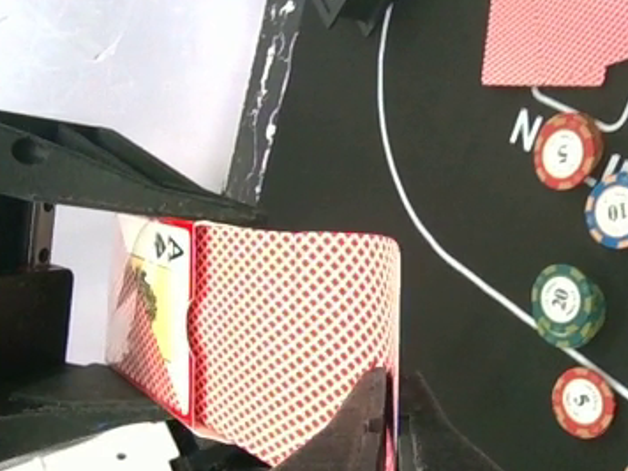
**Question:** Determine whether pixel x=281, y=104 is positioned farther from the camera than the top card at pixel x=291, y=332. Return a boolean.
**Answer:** True

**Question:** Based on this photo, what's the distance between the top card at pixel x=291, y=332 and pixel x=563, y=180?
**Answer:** Approximately 248 mm

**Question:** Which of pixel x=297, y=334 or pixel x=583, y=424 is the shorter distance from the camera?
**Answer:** Pixel x=297, y=334

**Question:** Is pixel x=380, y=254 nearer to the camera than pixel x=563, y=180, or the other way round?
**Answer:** Pixel x=380, y=254

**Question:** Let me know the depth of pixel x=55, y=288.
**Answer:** Approximately 266 mm

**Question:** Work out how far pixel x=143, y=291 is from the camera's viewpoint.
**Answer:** Approximately 249 mm

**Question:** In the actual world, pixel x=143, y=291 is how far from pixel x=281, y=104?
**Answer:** Approximately 430 mm

